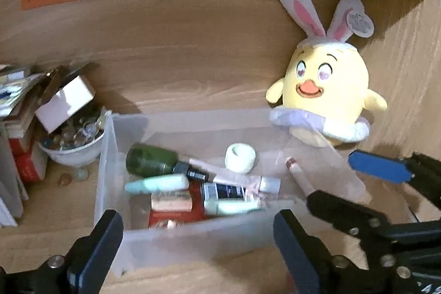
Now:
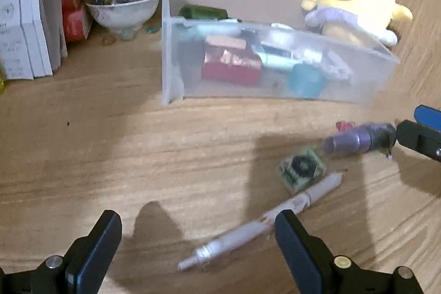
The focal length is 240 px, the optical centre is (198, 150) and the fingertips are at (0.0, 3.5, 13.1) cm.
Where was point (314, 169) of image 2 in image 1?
out of view
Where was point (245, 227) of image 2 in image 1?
out of view
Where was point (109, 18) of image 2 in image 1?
[60, 159]
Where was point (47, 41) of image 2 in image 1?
[4, 200]
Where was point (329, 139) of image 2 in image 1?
out of view
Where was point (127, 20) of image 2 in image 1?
[79, 161]
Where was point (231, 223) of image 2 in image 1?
out of view
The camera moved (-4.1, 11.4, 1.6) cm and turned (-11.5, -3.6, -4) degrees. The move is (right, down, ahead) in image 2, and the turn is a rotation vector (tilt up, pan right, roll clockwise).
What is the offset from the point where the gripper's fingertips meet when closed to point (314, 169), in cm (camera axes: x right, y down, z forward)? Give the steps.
In image 1: out of view, so can't triangulate
Depth ≈ 15.8 cm
Right of the camera ≈ 8.4 cm
Down from the camera ≈ 1.4 cm
Offset = (right, down, depth) − fingertips = (8.4, 1.4, 15.8) − (0.0, 3.5, 13.1) = (8.4, -2.1, 2.7) cm
Is that point where the fingertips would close? no
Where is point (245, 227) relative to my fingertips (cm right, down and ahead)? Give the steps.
In image 1: out of view, so can't triangulate
Depth ≈ 13.2 cm
Right of the camera ≈ 2.8 cm
Down from the camera ≈ 4.4 cm
Offset = (right, down, depth) − fingertips = (2.8, 4.4, 13.2) − (0.0, 3.5, 13.1) = (2.8, 0.9, 0.1) cm
Is that point where the fingertips would close? maybe
